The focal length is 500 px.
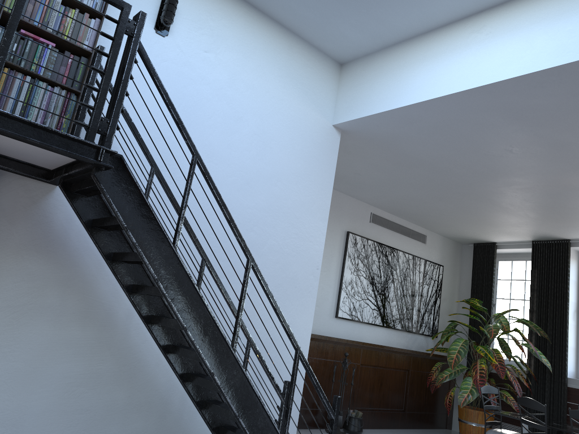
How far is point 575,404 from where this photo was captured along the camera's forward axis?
287 inches

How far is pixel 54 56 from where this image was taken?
3.14m

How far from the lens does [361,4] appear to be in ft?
14.1

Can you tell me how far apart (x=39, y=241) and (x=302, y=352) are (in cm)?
189

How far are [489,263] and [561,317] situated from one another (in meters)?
1.55

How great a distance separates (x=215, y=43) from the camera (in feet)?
14.0

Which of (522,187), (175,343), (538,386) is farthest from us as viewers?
(538,386)

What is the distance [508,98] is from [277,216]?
85.5 inches

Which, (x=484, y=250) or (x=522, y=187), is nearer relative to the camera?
(x=522, y=187)

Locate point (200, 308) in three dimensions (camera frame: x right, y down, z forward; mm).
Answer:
(-533, 670, 2999)

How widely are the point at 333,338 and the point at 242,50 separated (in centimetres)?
432

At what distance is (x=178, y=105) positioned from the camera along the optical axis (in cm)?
398

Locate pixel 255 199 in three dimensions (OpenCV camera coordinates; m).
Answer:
(-0.30, 0.02, 4.41)

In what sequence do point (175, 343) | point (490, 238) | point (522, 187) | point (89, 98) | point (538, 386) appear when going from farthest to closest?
point (490, 238)
point (538, 386)
point (522, 187)
point (175, 343)
point (89, 98)

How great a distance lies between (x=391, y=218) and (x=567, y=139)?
3.88 metres

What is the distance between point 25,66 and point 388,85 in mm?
3034

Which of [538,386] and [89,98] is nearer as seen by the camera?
[89,98]

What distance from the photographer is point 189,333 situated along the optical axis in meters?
2.92

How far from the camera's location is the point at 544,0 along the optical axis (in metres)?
3.72

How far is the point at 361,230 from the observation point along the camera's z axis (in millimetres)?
7739

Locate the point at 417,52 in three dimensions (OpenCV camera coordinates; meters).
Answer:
(1.15, -1.31, 4.54)

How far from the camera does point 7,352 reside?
10.0 feet

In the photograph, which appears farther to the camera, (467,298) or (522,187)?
(467,298)
